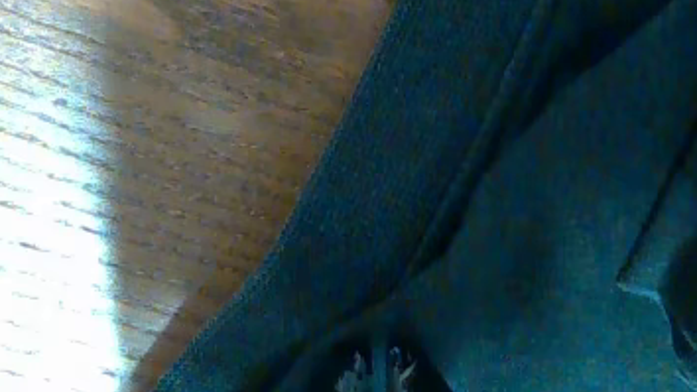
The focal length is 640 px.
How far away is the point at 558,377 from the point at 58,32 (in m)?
0.092

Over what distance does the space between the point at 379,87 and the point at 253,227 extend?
0.028m

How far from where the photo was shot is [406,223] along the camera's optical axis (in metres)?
0.098

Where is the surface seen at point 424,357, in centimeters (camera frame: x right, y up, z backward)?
(1.0, -2.1, -8.6)

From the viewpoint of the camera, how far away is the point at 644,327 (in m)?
0.105

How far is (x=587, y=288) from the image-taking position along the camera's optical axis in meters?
0.101

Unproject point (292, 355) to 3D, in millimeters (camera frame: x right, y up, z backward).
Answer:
(-9, -25, -102)

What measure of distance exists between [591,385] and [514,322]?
1.9 cm

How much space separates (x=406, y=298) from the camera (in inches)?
3.94

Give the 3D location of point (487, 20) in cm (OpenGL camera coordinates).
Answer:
(2.0, 2.5, -9.0)

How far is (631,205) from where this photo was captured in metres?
0.099

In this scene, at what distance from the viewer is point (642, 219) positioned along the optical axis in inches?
3.95

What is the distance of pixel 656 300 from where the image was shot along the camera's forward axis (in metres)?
0.105

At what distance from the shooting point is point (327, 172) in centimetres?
9.5

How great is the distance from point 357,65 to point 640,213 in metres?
0.051

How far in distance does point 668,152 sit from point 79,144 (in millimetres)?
88

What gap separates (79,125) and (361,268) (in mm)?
46

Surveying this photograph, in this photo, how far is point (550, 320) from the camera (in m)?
0.102
